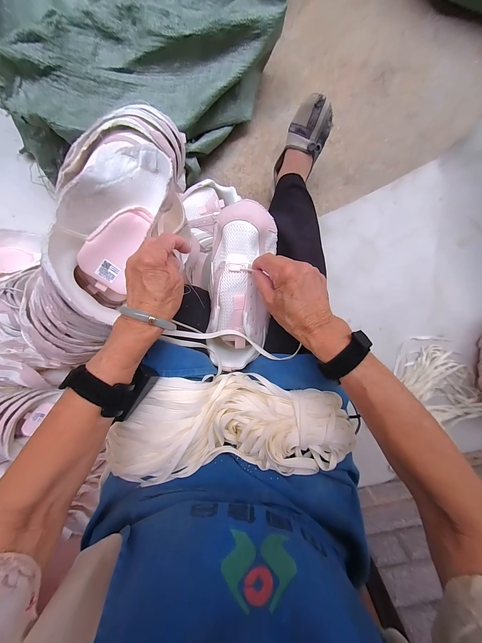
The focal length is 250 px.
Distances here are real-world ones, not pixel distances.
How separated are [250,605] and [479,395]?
0.816m

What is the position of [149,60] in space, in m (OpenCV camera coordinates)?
(-0.198, -0.560, 0.529)

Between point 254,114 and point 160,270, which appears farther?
point 254,114

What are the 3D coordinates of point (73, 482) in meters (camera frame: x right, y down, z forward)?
(-0.162, 0.156, 0.239)

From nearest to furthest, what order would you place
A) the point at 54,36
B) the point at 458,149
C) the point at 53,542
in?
the point at 53,542 → the point at 54,36 → the point at 458,149

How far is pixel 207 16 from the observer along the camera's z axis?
48.7 centimetres

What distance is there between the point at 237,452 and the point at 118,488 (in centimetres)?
17.0

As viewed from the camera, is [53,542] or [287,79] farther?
[287,79]

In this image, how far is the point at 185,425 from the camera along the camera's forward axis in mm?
331

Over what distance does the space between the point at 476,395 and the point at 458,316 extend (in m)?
0.222

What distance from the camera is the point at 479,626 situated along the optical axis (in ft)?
0.515

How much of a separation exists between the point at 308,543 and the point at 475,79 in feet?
3.411

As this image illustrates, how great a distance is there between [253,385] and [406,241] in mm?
600

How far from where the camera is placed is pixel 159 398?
0.332m

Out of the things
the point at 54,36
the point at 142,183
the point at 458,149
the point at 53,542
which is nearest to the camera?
the point at 53,542

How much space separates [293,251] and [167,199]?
21.8 centimetres

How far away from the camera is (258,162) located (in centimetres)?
65.8

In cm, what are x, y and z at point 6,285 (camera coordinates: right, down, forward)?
(-54.3, -8.3, 57.1)

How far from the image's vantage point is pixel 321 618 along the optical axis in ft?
0.587

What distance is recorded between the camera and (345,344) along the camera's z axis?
0.257 m

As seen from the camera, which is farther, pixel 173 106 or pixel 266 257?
pixel 173 106

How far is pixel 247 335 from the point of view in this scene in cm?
35.1

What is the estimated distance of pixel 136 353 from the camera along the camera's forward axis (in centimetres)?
26.6
